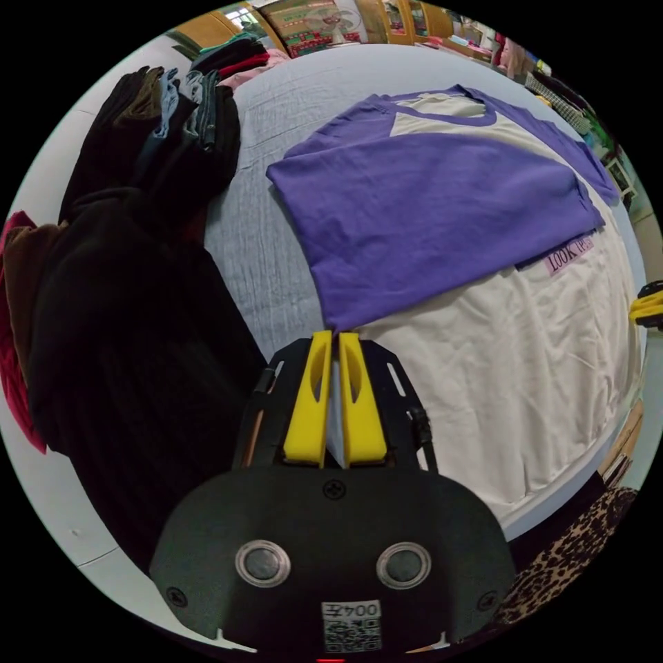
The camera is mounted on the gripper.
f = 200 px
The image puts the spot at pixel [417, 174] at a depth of 151mm.
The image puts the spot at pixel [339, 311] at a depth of 171mm.
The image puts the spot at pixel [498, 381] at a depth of 147mm.
